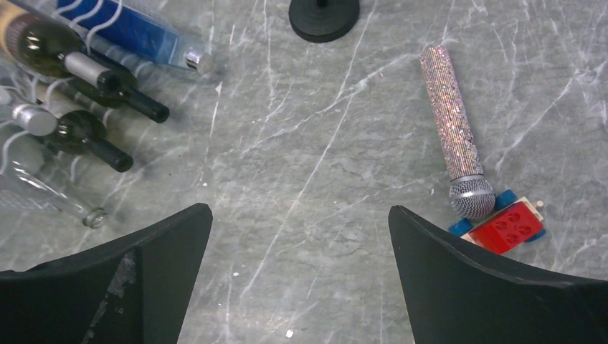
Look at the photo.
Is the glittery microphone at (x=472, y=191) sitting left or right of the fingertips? Right, no doubt.
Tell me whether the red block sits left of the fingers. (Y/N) N
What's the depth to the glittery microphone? The camera is 35.6 cm from the glittery microphone.
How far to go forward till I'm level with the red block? Close to 8.4 cm.
